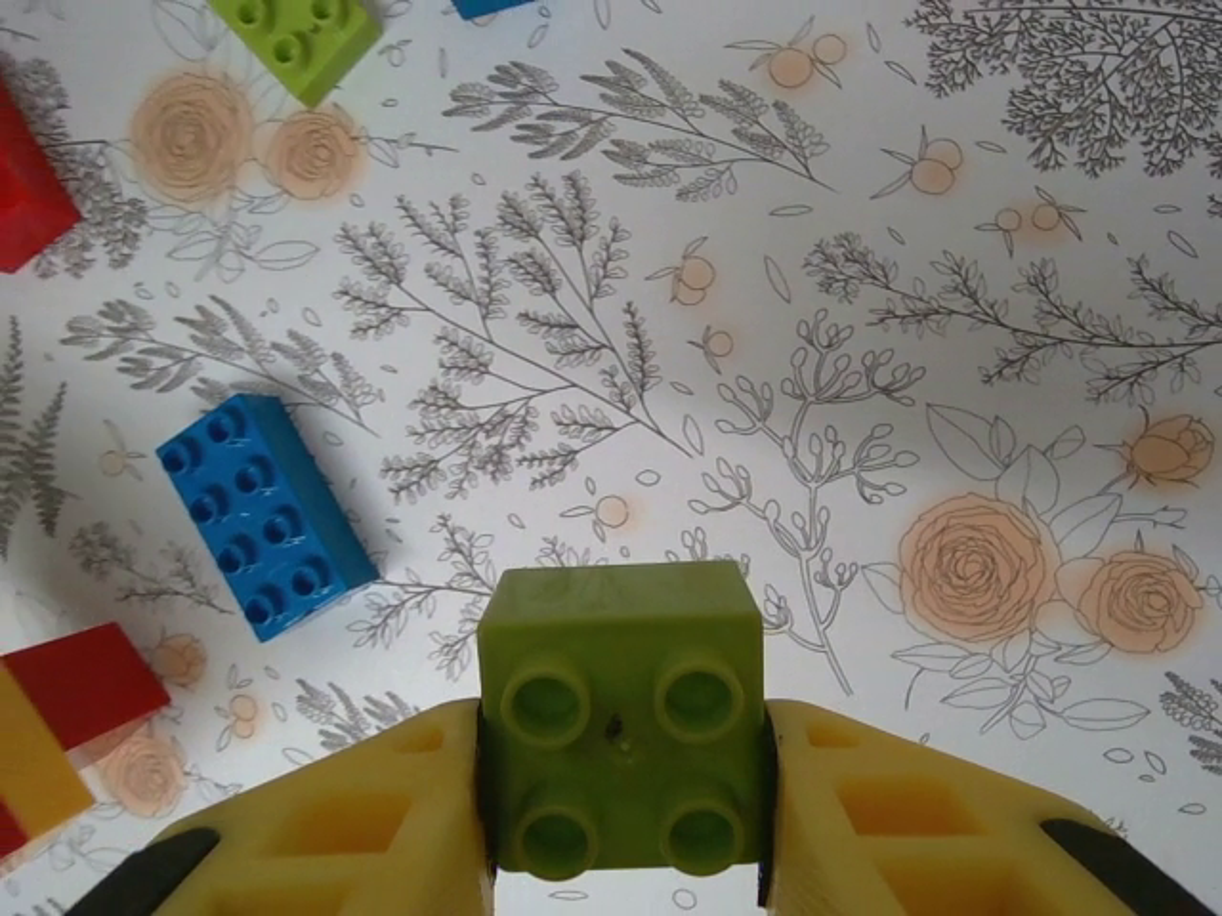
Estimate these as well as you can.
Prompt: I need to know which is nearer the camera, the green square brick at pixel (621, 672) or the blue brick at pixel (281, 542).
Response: the green square brick

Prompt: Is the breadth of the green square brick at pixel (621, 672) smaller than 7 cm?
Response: yes

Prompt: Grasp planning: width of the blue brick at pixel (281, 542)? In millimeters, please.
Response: ~35 mm

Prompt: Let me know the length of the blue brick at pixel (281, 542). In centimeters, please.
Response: ~6.1 cm

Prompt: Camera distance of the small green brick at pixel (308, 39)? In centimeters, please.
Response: ~21.0 cm

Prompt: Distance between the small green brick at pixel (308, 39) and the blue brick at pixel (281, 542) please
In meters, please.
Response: ~0.143 m

